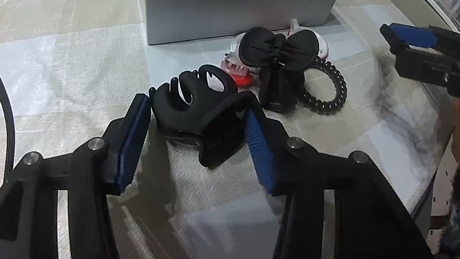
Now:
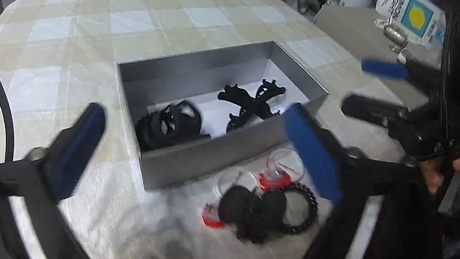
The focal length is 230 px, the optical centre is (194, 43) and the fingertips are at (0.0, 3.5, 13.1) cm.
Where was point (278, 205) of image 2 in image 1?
[311, 45]
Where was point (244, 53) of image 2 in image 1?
out of view
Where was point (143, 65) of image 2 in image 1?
out of view
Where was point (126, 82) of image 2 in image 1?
out of view
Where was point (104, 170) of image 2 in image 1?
[111, 32]
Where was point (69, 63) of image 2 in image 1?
out of view
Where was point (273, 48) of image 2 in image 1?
out of view
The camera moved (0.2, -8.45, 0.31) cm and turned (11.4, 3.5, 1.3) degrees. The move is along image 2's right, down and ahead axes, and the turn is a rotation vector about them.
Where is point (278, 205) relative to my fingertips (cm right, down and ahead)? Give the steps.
In image 1: (311, 45)
Lens distortion: too large to triangulate
Depth by eye: about 11.8 cm
Right of the camera: about 5.7 cm
Down from the camera: about 10.9 cm
Offset = (right, down, depth) - fingertips = (5.7, 10.9, 11.8) - (0.0, 3.5, 13.1) = (5.7, 7.4, -1.3) cm
Would the fingertips close on that exact spot? no
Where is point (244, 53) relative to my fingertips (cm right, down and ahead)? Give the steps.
In image 1: out of view, so can't triangulate
Depth by eye: about 25.6 cm
Right of the camera: about 5.7 cm
Down from the camera: about 1.2 cm
Offset = (right, down, depth) - fingertips = (5.7, 1.2, 25.6) - (0.0, 3.5, 13.1) = (5.7, -2.3, 12.5) cm
Would the fingertips close on that exact spot? no
